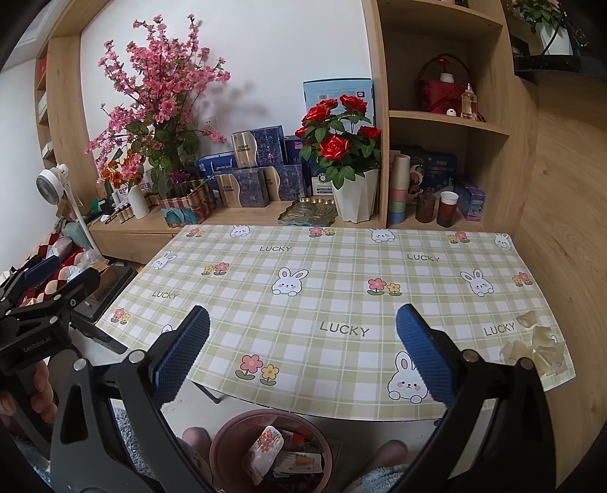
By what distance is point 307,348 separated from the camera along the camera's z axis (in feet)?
1.30

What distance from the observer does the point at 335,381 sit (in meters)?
0.34

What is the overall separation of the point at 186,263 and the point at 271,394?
1.600 feet

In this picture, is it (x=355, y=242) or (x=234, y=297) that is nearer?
(x=234, y=297)

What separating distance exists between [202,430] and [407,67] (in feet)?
5.22

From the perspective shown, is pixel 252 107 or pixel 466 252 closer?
pixel 466 252

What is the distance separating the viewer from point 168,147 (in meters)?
0.96

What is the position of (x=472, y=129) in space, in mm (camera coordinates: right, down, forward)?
(685, -462, 684)

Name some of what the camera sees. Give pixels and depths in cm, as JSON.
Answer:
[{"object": "brown bin", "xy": [231, 435], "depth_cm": 39.1}, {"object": "checked tablecloth", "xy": [322, 273], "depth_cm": 56.3}]

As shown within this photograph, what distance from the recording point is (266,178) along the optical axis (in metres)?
0.97

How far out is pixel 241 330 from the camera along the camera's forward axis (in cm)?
44.2

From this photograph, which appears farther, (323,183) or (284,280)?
(323,183)

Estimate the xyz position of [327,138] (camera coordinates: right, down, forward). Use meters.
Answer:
(0.067, -0.293, 0.607)

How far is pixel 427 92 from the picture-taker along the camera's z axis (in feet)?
2.06

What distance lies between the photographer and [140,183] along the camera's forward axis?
1222 mm

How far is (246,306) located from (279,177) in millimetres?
617

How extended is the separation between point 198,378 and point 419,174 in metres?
0.94

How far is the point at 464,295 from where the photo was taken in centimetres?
43.4
